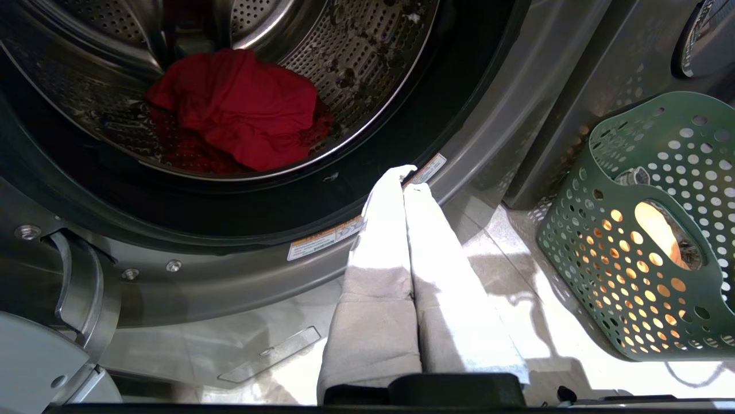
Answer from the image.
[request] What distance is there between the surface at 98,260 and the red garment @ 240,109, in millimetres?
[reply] 371
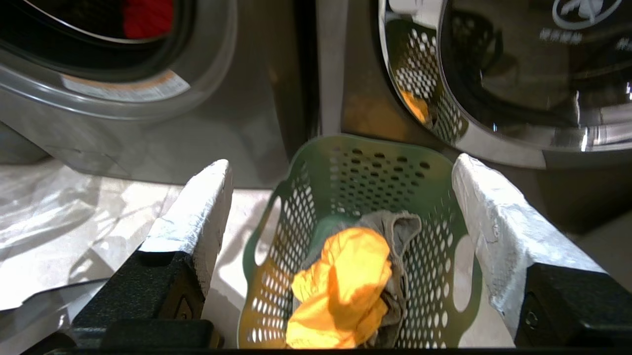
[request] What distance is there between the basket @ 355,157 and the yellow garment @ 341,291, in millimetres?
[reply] 265
